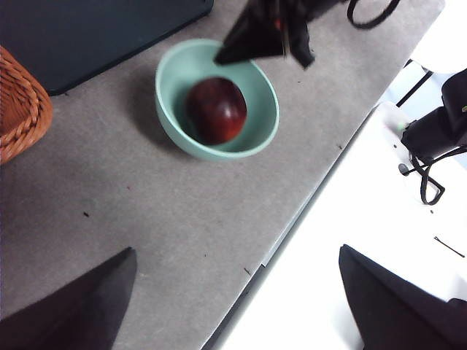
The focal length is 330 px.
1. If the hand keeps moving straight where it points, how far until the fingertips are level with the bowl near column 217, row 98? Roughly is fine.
9 inches.
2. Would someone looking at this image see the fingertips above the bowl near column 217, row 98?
No.
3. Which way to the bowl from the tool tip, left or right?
Left.
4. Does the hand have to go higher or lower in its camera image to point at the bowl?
Up.
